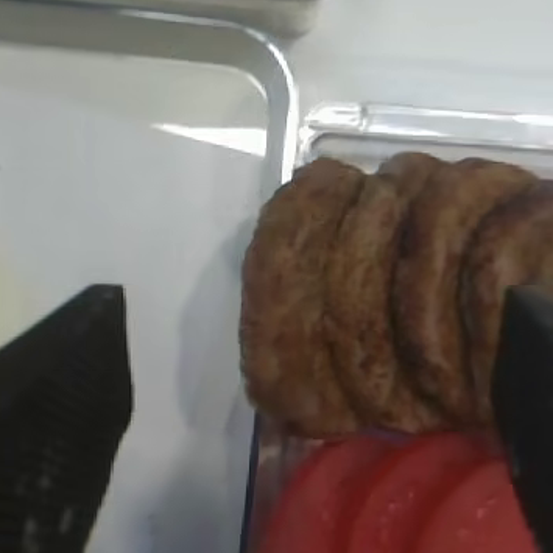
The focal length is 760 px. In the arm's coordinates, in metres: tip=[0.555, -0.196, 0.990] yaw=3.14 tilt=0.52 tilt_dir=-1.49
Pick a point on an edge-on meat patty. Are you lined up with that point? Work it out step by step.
Edge-on meat patty: pixel (287, 369)
Spot straight below the gripper: (329, 321)
Offset right in the image ≈ -0.011 m
Offset up in the image ≈ -0.013 m
Image right, in the arm's axes = (cos(yaw), sin(yaw)) = (cos(3.14), sin(3.14)) = (-1.000, 0.002)
Image up, in the arm's axes = (-sin(yaw), cos(yaw)) = (-0.002, -1.000)
Move = offset right × image right + offset up × image up = -0.011 × (-1.000, 0.002) + (-0.013) × (-0.002, -1.000) = (0.011, 0.013) m
Target = tip + move = (0.555, -0.196) + (0.011, 0.013) = (0.566, -0.183) m
Distance to move = √(0.011² + 0.013²) = 0.017 m
Lined up (within 0.02 m)? 0.017 < 0.02, so yes
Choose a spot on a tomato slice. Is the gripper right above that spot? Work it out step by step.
Tomato slice: pixel (474, 538)
Spot straight below the gripper: (329, 321)
Offset right in the image ≈ 0.045 m
Offset up in the image ≈ -0.067 m
Image right, in the arm's axes = (cos(yaw), sin(yaw)) = (cos(3.14), sin(3.14)) = (-1.000, 0.002)
Image up, in the arm's axes = (-sin(yaw), cos(yaw)) = (-0.002, -1.000)
Move = offset right × image right + offset up × image up = 0.045 × (-1.000, 0.002) + (-0.067) × (-0.002, -1.000) = (-0.045, 0.067) m
Target = tip + move = (0.555, -0.196) + (-0.045, 0.067) = (0.510, -0.129) m
Distance to move = √((-0.045)² + 0.067²) = 0.081 m
Lined up (within 0.02 m)? 0.081 ≥ 0.02, so no
